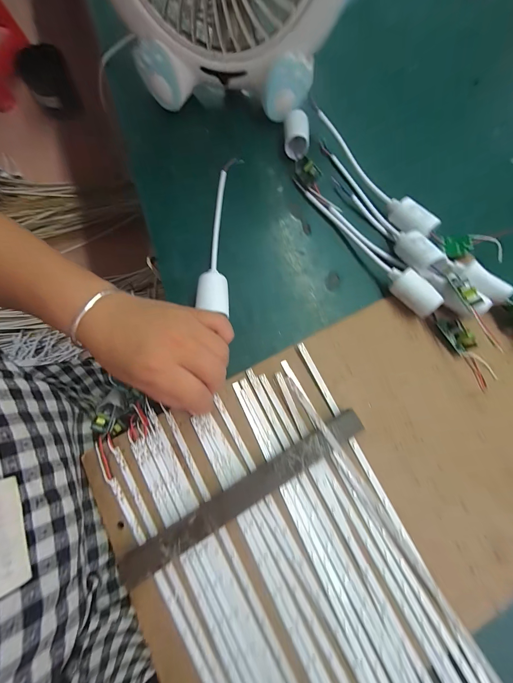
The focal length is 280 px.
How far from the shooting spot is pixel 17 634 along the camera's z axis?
13.9cm

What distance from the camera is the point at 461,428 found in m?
0.25

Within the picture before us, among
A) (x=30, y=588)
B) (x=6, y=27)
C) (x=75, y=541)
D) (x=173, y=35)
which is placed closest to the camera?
(x=30, y=588)

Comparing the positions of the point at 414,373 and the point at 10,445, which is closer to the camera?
the point at 10,445

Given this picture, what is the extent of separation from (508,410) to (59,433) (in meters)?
0.39

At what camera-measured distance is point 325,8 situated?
0.845 feet

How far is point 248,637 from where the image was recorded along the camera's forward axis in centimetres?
20.9

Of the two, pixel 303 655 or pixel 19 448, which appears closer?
pixel 19 448

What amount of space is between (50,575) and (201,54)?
1.520 feet

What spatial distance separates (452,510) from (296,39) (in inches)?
18.40

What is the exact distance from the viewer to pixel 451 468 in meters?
0.24

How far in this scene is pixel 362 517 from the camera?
232 millimetres

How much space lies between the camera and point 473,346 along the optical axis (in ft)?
0.86

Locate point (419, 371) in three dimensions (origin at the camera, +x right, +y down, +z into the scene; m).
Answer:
(0.156, 0.029, 0.264)

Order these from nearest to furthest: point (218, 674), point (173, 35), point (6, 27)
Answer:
point (218, 674) → point (173, 35) → point (6, 27)

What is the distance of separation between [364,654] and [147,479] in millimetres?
211

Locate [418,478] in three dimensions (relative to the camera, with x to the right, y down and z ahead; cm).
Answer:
(14.2, 11.9, 24.1)

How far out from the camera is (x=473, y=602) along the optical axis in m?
0.21

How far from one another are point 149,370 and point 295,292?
0.17 metres

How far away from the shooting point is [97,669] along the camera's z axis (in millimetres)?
212

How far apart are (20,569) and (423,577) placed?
10.91 inches

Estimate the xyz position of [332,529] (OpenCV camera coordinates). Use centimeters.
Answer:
(6.3, 15.6, 22.9)

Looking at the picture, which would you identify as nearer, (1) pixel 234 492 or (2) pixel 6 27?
(1) pixel 234 492
